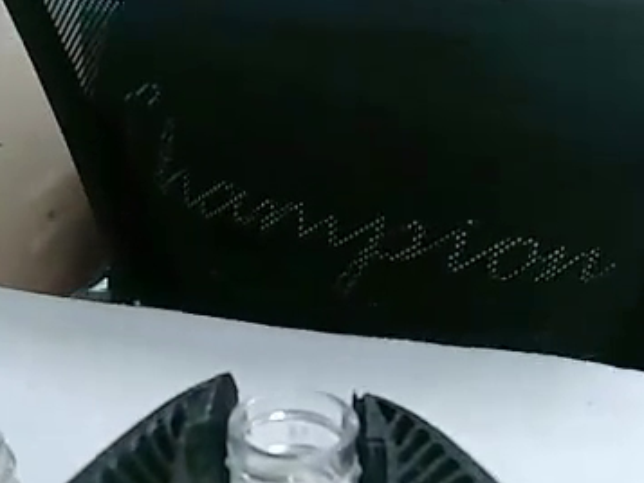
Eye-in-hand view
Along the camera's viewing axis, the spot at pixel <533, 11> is 378 millimeters out.
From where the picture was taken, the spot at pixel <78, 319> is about 414 millimeters away.
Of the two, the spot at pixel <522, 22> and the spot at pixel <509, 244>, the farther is the spot at pixel <509, 244>.
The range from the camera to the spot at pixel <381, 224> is 487 millimeters.
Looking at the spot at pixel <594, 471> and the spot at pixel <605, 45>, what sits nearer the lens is the spot at pixel <594, 471>.
